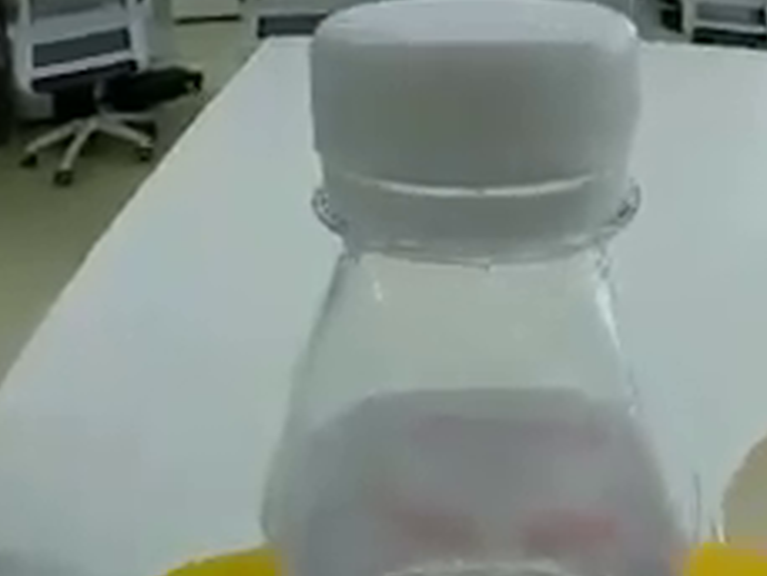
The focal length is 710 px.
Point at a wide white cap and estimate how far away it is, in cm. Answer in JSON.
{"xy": [473, 115], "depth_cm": 5.8}
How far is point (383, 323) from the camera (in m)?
0.069
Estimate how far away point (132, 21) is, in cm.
228.1
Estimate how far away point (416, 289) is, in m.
0.067
